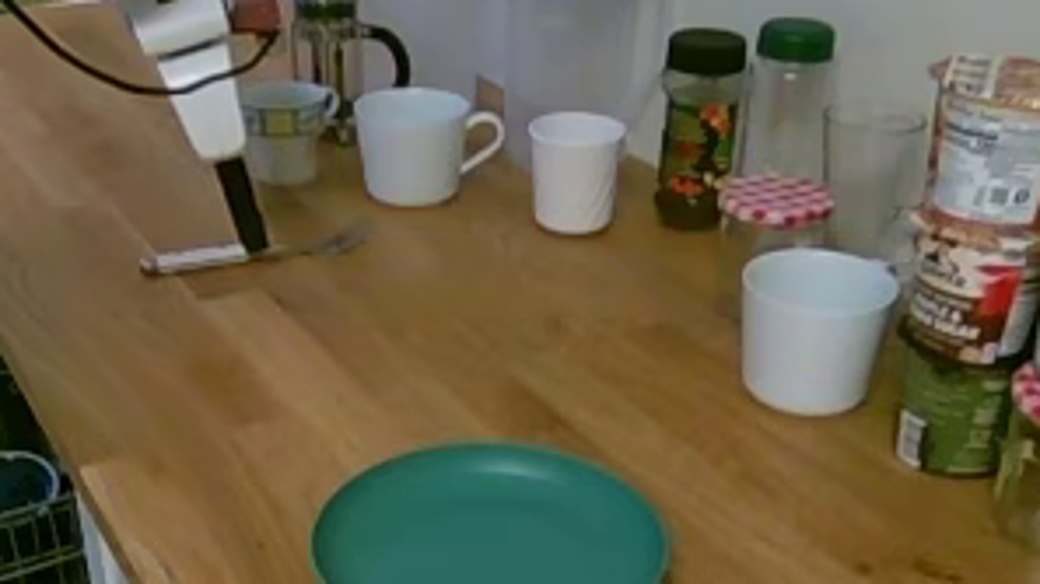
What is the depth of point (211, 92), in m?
0.93
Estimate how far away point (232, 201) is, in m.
1.02
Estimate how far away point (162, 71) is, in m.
0.92
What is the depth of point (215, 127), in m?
0.94
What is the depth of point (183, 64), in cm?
92.2
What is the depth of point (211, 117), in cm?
93.5
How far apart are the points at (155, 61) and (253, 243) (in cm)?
16.8
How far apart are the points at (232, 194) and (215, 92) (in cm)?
10.0
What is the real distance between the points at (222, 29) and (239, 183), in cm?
12.5
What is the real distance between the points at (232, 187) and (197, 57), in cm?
11.2
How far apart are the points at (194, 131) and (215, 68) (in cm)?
4.5
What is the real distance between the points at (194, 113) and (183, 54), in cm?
4.0
